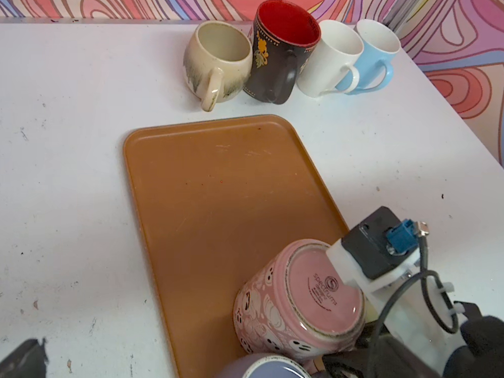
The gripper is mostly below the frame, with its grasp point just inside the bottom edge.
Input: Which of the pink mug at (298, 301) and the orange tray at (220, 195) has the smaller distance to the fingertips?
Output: pink mug
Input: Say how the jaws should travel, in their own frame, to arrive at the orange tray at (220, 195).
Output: right by 0.8 inches, then down by 5.5 inches, then forward by 12.7 inches
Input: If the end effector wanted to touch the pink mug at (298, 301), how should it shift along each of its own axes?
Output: right by 3.0 inches, then down by 4.9 inches, then forward by 5.5 inches
